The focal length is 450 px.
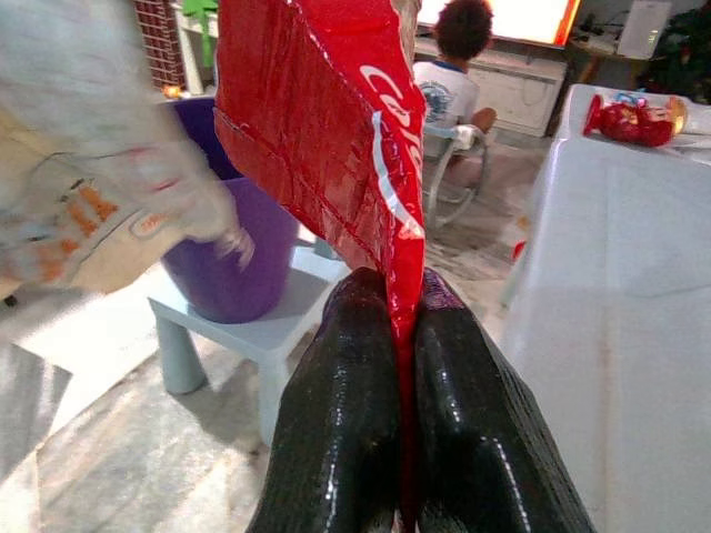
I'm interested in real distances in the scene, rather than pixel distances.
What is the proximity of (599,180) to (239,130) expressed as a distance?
22.4cm

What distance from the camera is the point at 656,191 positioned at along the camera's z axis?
26.8cm

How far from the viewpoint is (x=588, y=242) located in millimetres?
223

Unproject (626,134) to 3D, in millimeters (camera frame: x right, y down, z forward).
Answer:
(573, -262, 951)

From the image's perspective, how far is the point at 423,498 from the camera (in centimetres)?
6.2

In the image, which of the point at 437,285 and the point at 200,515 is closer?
the point at 437,285

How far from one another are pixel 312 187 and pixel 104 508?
911 millimetres

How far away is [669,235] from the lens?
234 millimetres

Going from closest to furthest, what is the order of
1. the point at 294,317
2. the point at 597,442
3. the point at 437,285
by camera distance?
the point at 437,285, the point at 597,442, the point at 294,317

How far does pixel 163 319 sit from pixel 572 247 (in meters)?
0.77

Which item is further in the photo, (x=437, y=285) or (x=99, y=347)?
(x=99, y=347)

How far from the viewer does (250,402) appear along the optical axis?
37.66 inches

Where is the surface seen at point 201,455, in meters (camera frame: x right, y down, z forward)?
(-0.293, 0.378, 0.866)

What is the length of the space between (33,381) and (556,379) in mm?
1141

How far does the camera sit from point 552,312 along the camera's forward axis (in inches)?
7.26

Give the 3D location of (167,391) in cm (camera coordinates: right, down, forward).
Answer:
(-40.1, 28.4, 96.8)

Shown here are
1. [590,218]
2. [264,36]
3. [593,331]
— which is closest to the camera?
[264,36]

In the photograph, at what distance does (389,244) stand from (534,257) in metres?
0.16

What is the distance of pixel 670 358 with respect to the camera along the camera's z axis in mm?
172

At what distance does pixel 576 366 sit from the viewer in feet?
0.54

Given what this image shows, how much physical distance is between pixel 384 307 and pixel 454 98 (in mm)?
1510

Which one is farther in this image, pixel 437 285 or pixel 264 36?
pixel 264 36

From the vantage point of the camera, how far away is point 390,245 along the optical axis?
7.4 centimetres
